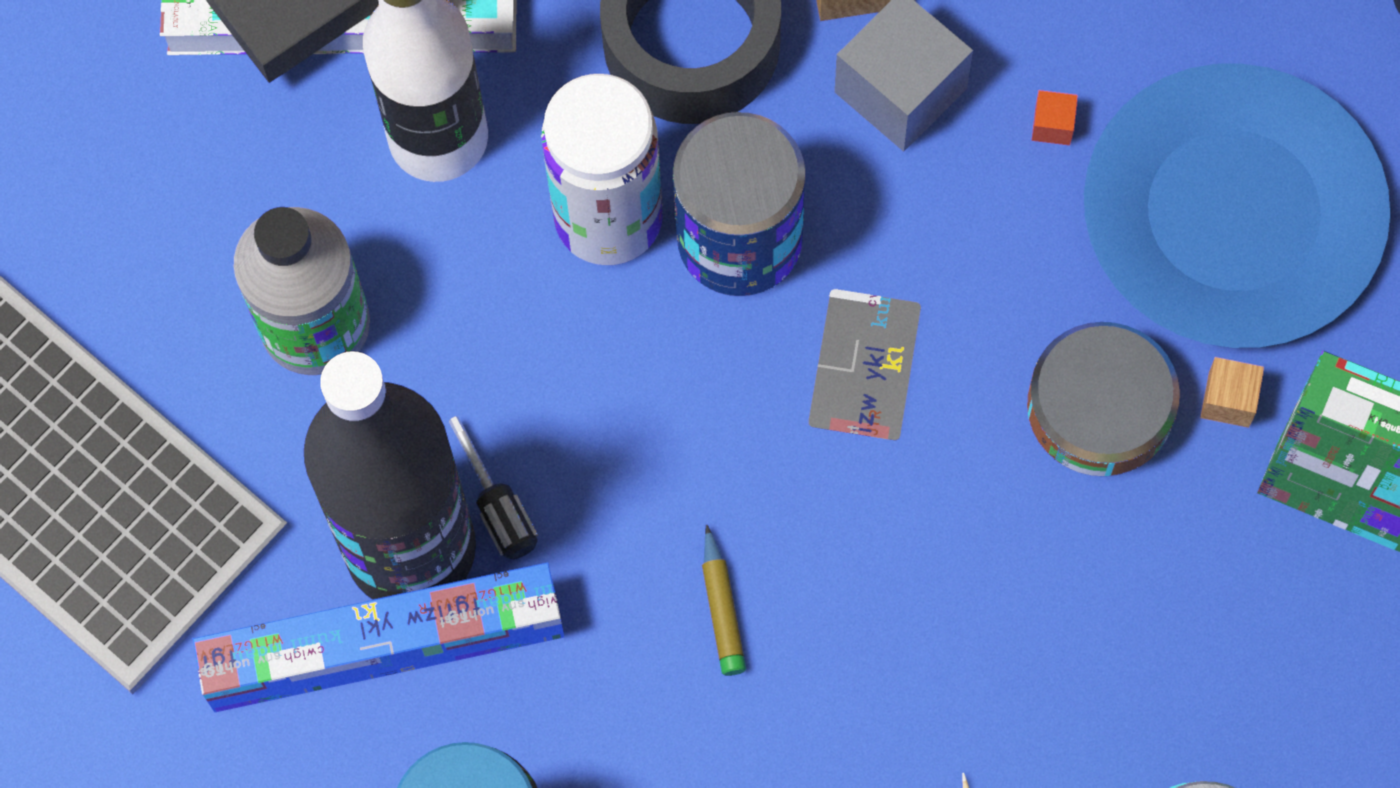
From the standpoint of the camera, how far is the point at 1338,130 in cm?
201.4

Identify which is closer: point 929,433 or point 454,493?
point 454,493

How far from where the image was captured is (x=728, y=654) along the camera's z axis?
1.92 metres

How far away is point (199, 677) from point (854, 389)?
16.19 inches

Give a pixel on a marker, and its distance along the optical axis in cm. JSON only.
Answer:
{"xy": [722, 608], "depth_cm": 192.6}

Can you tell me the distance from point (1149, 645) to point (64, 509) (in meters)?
0.62

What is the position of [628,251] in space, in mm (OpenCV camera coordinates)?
(-42, -83, 1987)

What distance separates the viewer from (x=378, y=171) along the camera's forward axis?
2.03 m

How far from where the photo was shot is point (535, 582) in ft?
6.23

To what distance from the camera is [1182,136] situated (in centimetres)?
202.1

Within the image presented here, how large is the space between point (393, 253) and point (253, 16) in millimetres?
161

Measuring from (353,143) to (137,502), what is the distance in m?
0.26

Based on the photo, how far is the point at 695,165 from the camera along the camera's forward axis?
1.91 metres

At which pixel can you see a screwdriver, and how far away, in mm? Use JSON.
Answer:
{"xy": [499, 506], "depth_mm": 1938}

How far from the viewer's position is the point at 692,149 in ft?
6.27

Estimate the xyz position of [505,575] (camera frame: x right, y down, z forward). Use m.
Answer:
(-0.109, 0.101, 1.902)

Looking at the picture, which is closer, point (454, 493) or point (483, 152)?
point (454, 493)

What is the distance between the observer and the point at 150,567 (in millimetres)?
1936
